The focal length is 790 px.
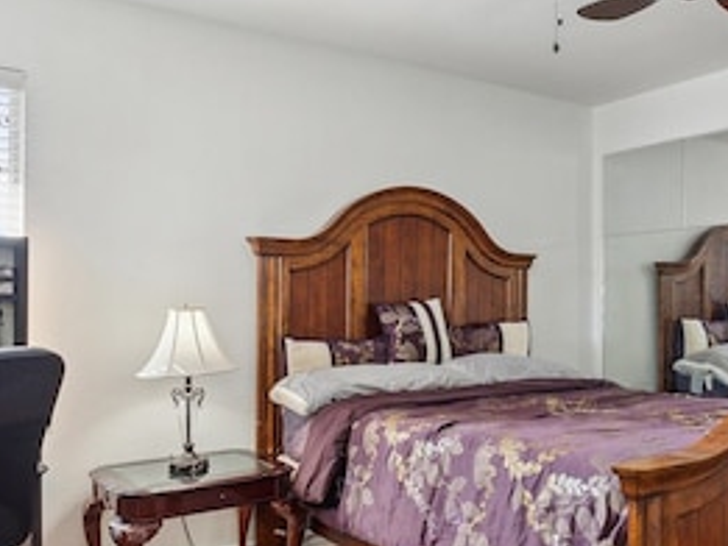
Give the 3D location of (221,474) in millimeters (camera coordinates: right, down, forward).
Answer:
(-544, 820, 3247)

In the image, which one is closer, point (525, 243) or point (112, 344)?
point (112, 344)

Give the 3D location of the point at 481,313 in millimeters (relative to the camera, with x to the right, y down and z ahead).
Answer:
(707, 242, 4529)

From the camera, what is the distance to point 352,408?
3.30 m

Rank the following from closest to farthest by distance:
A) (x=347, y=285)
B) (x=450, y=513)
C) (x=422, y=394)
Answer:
(x=450, y=513) → (x=422, y=394) → (x=347, y=285)

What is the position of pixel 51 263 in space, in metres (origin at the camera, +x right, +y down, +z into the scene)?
(-1.26, -0.03, 3.52)

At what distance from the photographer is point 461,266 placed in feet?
14.7

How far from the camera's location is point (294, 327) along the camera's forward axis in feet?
13.0

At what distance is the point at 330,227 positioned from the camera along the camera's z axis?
4079 mm

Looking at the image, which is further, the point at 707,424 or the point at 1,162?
the point at 1,162

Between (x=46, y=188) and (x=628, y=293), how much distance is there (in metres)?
3.20

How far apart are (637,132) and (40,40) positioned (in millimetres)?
3233

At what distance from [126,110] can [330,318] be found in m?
1.33

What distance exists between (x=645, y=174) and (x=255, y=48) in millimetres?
2396

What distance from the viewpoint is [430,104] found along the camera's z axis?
4498 mm

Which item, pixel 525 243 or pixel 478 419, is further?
pixel 525 243

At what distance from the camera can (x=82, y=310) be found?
3574 mm

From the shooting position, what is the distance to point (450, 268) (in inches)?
175

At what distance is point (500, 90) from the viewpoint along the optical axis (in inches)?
187

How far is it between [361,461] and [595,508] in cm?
132

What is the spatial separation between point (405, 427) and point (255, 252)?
54.1 inches

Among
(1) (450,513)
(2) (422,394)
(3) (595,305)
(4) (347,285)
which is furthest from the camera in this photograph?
(3) (595,305)

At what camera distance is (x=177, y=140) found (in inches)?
150
